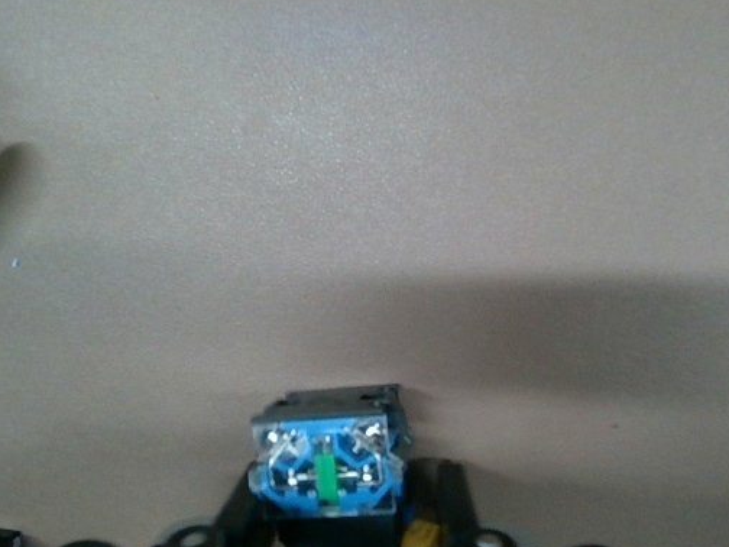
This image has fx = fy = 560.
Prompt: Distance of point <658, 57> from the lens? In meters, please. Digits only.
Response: 0.137

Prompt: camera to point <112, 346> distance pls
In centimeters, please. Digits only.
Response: 16.9

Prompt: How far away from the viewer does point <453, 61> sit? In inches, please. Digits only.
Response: 5.8

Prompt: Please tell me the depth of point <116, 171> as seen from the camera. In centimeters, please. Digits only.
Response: 16.5

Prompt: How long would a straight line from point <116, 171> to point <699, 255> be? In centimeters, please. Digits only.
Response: 16.1

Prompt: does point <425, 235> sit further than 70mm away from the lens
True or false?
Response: true

